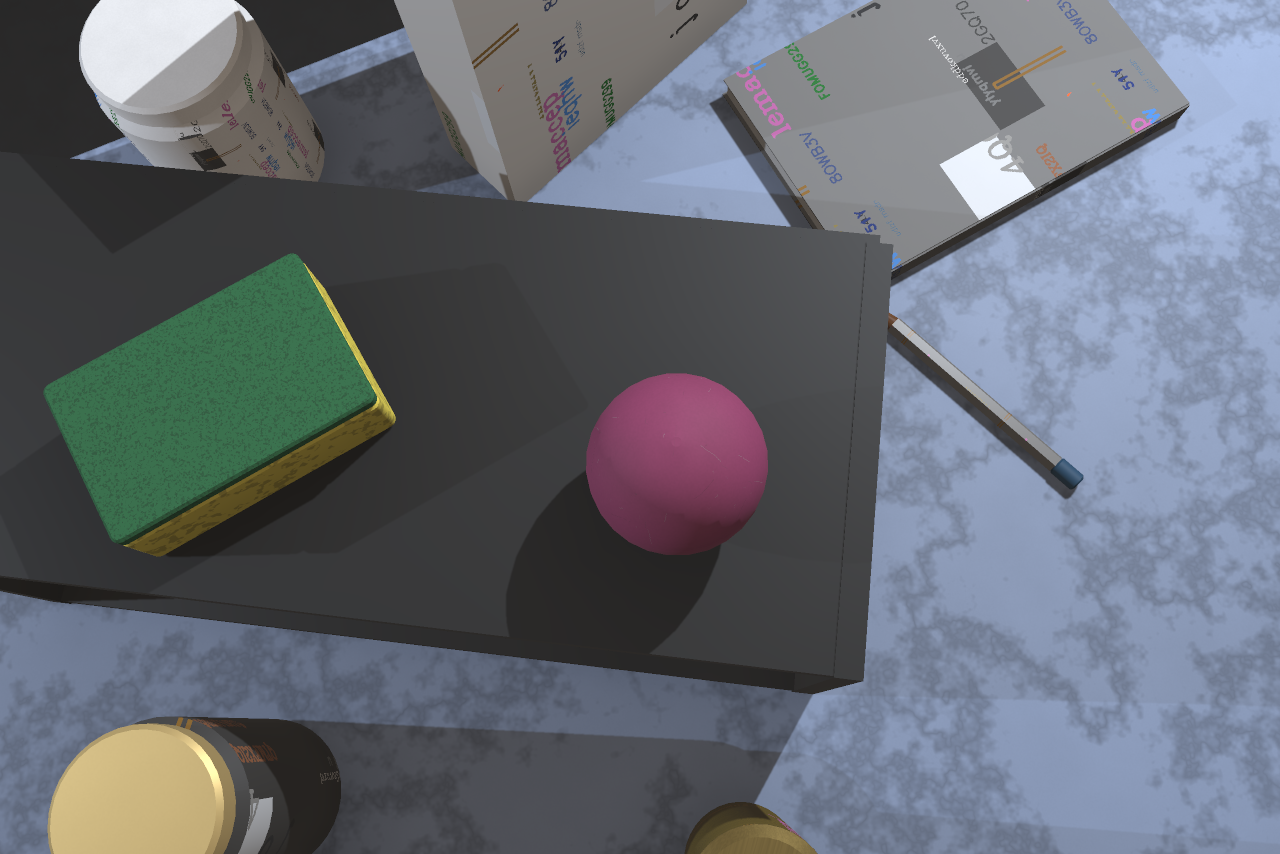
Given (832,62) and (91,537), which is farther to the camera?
(832,62)

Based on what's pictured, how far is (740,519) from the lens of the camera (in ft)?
1.196

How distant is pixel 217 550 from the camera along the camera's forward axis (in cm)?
40.9

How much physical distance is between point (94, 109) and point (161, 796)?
4.756 ft

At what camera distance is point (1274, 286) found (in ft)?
1.909

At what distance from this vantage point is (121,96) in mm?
500

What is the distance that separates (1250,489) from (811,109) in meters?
0.293

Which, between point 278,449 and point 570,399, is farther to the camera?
point 570,399

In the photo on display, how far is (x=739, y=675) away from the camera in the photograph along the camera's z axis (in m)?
0.531

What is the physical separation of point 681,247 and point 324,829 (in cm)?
30.9

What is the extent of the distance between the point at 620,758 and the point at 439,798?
0.087 m

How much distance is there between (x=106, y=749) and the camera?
40.4 centimetres

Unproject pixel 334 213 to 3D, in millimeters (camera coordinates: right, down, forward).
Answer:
(-120, -84, 442)

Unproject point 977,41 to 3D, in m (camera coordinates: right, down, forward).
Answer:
(0.182, -0.208, 0.608)

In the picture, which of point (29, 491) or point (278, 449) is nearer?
point (278, 449)

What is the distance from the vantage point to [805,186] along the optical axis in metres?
0.589

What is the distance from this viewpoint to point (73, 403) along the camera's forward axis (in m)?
0.390
